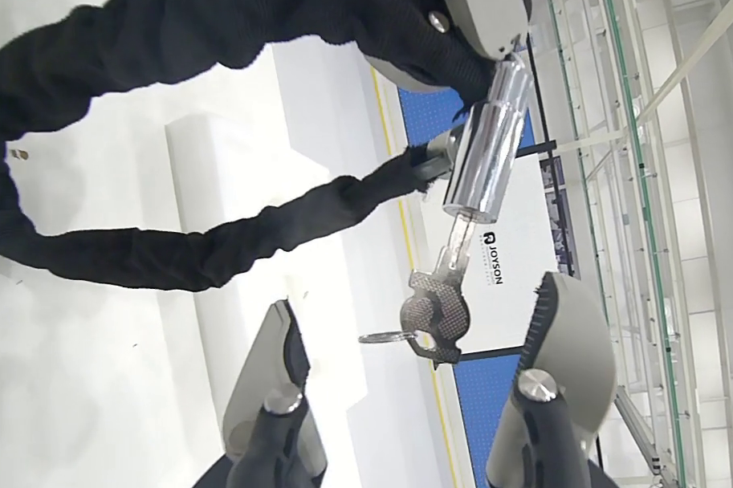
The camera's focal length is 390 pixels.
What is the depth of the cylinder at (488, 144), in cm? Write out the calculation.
Actual size ≈ 5.7 cm
Edges: (468, 216), (515, 54)
Apparent size = √((515 - 468)² + (216 - 54)²) = 169 px
Depth = focal length · actual size / apparent size = 390 · 5.7 / 169 = 13.2 cm
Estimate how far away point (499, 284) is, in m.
3.283
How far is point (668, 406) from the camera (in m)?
4.448
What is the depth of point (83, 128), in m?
0.256
